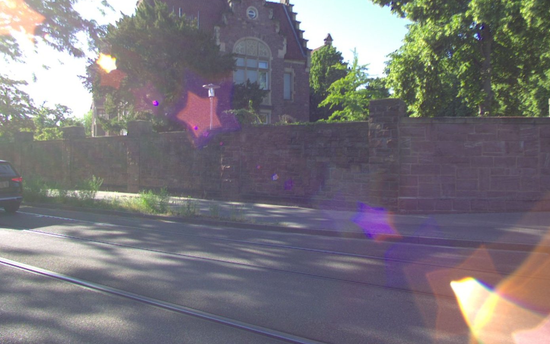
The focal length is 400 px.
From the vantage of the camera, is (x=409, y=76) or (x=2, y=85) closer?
(x=409, y=76)

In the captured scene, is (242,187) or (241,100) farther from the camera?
(241,100)

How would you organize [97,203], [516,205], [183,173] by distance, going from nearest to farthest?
[516,205], [97,203], [183,173]

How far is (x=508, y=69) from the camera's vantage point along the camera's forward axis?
20.1 meters

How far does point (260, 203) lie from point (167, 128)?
1227 cm

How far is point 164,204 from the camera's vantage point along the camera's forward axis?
1024 centimetres

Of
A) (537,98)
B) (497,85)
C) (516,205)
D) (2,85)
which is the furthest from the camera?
(2,85)

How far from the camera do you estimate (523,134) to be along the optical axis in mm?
10056

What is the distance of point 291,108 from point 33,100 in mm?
30675

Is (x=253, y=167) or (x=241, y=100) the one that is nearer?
(x=253, y=167)

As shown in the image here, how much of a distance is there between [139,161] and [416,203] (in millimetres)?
9953

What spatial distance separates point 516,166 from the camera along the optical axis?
1008 centimetres

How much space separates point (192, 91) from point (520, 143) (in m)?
13.3

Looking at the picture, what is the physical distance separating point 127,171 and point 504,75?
17.7m

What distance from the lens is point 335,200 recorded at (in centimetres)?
1079

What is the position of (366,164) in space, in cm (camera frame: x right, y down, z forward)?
(230, -19, 1039)

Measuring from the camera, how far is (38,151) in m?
18.9

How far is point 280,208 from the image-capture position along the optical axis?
11.3m

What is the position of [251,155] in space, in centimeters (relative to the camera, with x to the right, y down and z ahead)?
(-75, -50, 1224)

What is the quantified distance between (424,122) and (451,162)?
1102 mm

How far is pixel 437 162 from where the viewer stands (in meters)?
9.94

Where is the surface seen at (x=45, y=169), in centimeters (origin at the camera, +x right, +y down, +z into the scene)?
(-1136, -8, 1853)

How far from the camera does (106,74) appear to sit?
19516 millimetres
